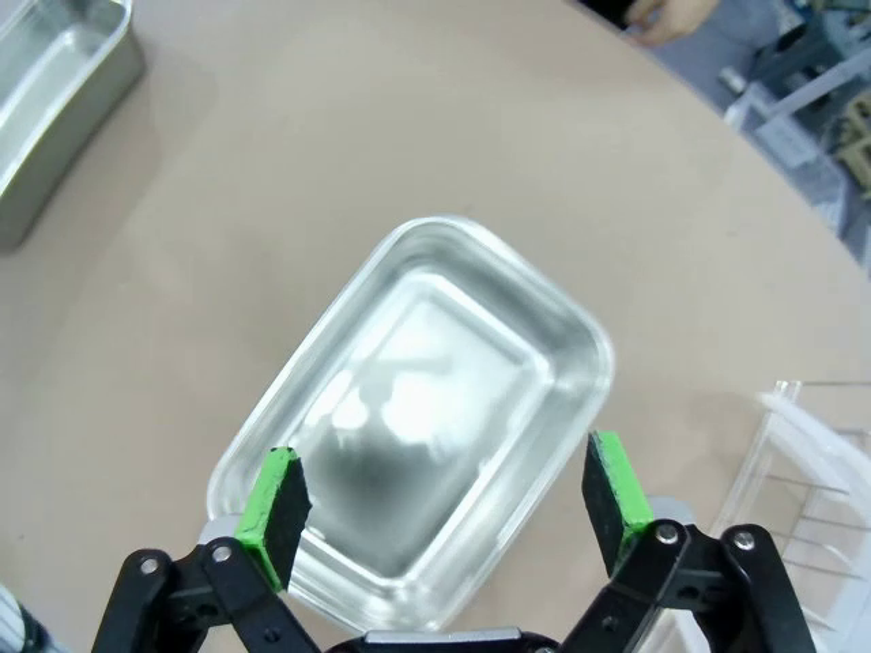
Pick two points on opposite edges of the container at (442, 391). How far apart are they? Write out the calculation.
True size ≈ 12.9 cm
Opposite edges: (299, 348), (530, 512)
Size in the image = sqrt((530 - 299)^2 + (512 - 348)^2) = 283 px
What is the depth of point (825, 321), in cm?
32.0
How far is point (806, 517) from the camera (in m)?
0.300
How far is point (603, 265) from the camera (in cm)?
29.3
